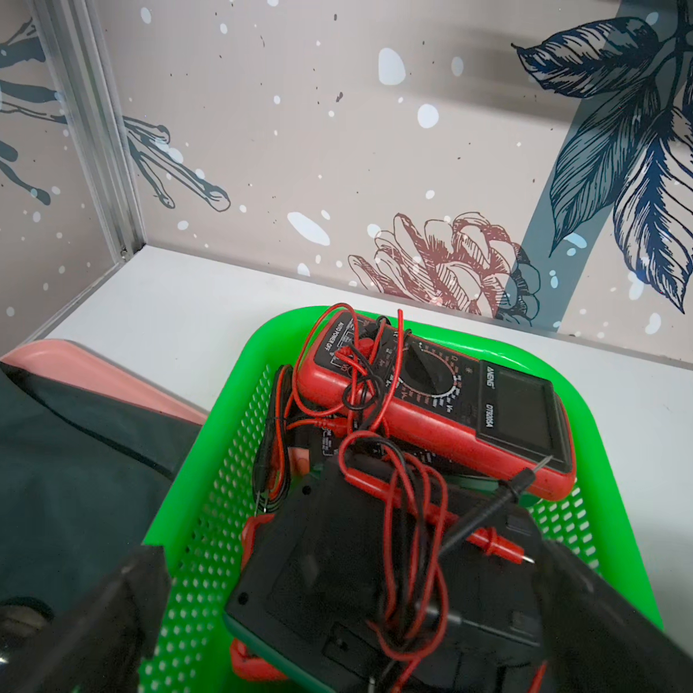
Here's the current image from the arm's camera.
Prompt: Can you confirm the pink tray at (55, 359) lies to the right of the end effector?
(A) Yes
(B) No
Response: (B) No

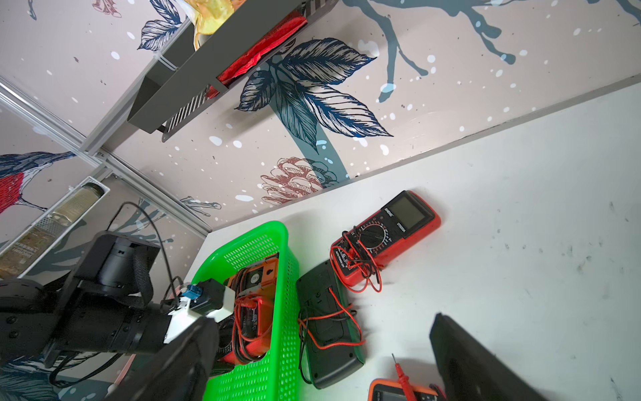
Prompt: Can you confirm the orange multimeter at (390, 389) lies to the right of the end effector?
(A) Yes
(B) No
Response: (A) Yes

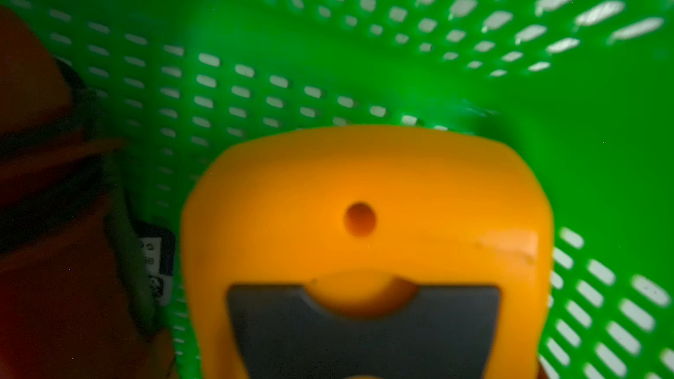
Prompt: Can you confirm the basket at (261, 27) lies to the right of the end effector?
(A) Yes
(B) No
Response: (B) No

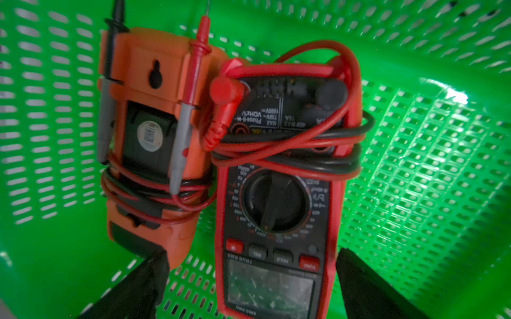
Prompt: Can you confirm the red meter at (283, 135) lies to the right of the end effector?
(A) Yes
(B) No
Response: (A) Yes

